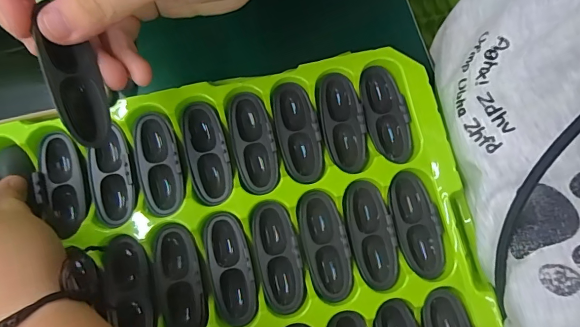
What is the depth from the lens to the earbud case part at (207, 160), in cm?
25.1
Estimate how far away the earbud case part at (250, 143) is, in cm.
25.4
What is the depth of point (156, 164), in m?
0.243
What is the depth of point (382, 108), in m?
0.257
